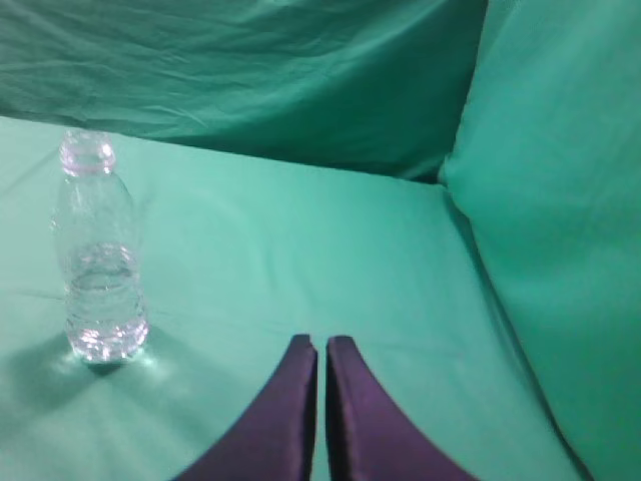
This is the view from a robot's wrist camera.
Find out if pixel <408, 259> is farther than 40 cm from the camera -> Yes.
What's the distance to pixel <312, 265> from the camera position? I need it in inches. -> Approximately 20.3 in.
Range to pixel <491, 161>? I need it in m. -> Approximately 0.523 m.
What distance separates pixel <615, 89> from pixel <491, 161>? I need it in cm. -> Approximately 18.8 cm.
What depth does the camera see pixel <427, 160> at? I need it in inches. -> Approximately 29.2 in.
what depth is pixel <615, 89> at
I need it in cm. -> Approximately 33.9 cm.
